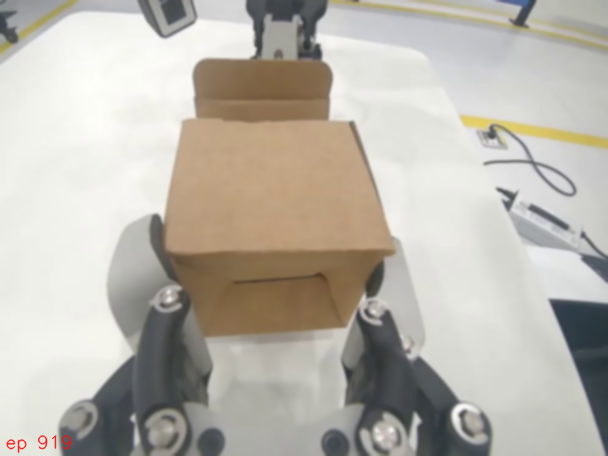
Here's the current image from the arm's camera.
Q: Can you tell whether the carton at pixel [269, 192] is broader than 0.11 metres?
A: No
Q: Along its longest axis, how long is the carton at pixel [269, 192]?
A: Approximately 0.130 metres
